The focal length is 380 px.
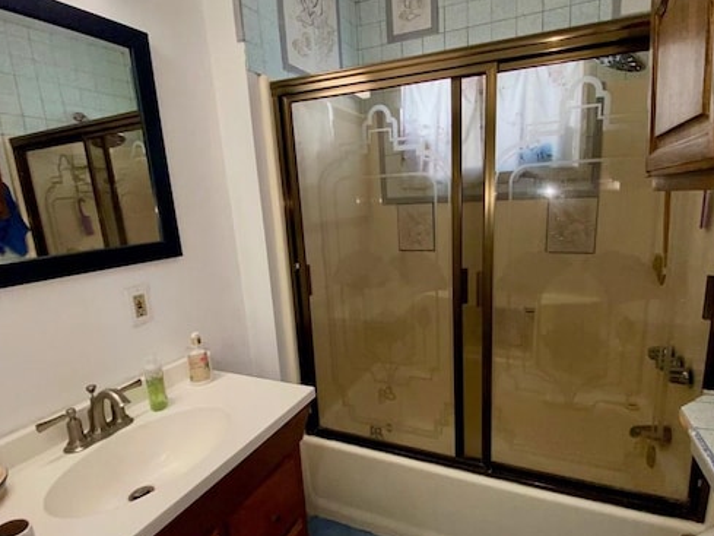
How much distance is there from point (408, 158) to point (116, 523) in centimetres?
156

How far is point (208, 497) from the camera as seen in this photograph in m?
0.92

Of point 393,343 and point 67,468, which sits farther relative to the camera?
point 393,343

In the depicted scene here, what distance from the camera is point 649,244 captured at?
1474 millimetres

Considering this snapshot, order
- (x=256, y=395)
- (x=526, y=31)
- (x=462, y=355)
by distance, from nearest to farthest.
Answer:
(x=256, y=395) < (x=462, y=355) < (x=526, y=31)

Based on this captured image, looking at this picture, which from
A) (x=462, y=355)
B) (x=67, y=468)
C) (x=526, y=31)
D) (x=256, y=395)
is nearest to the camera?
(x=67, y=468)

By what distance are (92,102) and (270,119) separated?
0.62 m

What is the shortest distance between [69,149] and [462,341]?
1.44 meters

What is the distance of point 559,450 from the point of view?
63.3 inches

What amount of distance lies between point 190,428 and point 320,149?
1.27 m

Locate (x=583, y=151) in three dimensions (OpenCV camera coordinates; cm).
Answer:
(94, -48, 149)

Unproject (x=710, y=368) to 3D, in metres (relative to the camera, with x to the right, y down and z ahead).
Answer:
(1.11, 0.32, 1.08)

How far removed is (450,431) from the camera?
1.68 meters

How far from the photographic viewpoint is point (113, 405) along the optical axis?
3.73ft

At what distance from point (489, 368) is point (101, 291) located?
53.6 inches

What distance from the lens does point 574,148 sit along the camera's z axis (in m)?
1.50

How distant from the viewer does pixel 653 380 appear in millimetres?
1475

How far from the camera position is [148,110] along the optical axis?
4.30ft

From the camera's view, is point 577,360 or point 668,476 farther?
point 577,360

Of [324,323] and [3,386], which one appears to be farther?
[324,323]

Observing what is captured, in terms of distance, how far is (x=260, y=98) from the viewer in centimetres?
161

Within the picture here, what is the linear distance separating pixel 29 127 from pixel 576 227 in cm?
188

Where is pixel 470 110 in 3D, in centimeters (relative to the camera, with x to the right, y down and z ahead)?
(44, -59, 142)
